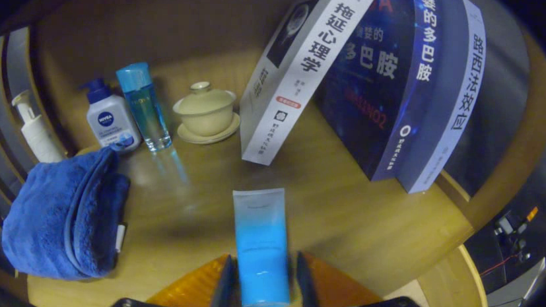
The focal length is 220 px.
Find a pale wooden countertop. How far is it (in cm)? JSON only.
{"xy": [368, 220], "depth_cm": 17.3}
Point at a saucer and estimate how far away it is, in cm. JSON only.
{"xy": [214, 138], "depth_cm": 25.4}
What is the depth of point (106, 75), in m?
0.226
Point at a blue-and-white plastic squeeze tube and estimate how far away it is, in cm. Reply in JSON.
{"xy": [260, 247], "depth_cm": 13.7}
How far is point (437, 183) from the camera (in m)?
0.191
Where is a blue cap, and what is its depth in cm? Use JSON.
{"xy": [96, 91], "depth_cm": 19.1}
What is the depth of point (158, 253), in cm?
15.8
